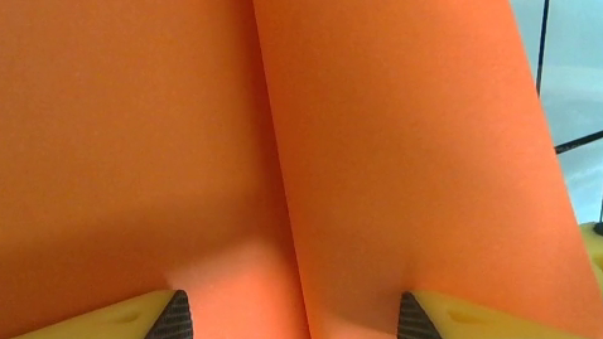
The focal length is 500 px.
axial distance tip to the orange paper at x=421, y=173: 0.3 inches
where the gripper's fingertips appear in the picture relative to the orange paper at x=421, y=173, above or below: below
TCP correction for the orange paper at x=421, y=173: right by 0.9 inches; up by 1.0 inches
